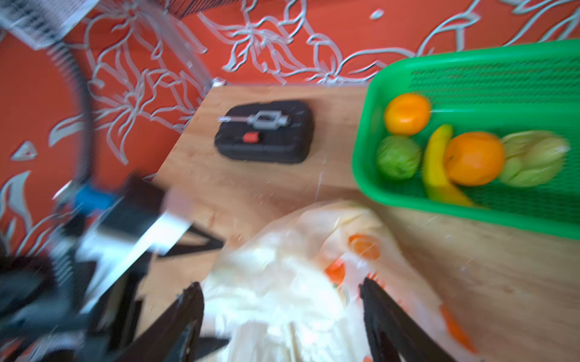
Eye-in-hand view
### Relative to the gripper, is the small yellow banana on the right or the left in this photo?
Right.

### Is the big orange near x=474, y=152 more than 50 cm distant from the gripper fingertips along a straight line? Return a boolean.
False

